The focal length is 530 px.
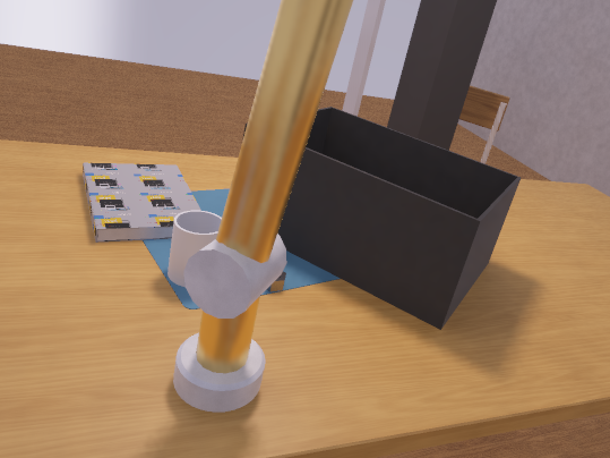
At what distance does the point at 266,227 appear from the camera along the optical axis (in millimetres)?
463

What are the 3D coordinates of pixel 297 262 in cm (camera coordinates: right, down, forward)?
(-1.1, 5.0, 81.0)

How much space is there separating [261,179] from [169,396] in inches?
9.90

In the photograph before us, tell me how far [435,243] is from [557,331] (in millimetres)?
263

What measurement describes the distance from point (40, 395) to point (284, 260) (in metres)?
0.254

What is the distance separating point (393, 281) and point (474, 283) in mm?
193

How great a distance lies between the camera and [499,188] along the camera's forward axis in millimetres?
872

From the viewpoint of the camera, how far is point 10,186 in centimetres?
85.0

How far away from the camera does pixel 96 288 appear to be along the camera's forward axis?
2.206ft

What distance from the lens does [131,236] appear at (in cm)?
77.6

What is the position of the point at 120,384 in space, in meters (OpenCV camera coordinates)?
(-0.179, 0.151, 0.549)

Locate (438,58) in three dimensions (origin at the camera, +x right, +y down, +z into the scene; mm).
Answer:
(484, -618, 1841)

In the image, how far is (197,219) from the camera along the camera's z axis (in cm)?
72.7

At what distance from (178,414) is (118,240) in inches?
12.62

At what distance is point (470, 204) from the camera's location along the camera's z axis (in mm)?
909

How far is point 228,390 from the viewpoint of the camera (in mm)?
524

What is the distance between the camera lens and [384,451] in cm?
55.7
